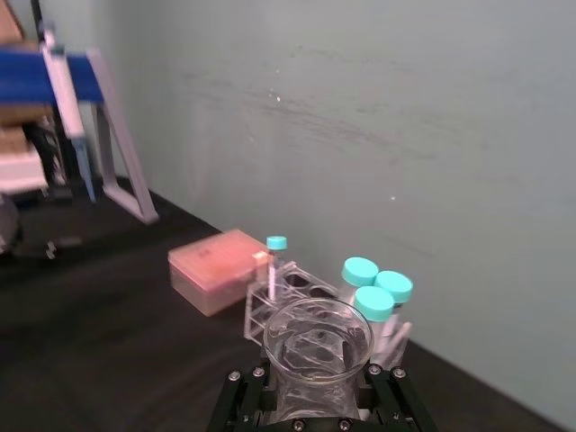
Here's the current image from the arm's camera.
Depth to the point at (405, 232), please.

Looks like 559 millimeters.

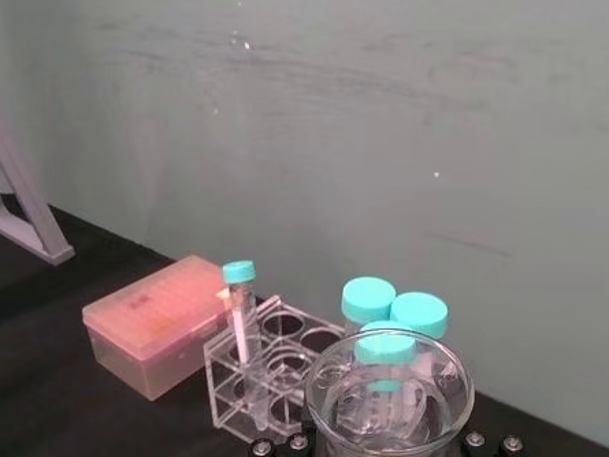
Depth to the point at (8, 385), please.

Looks like 467 millimeters.

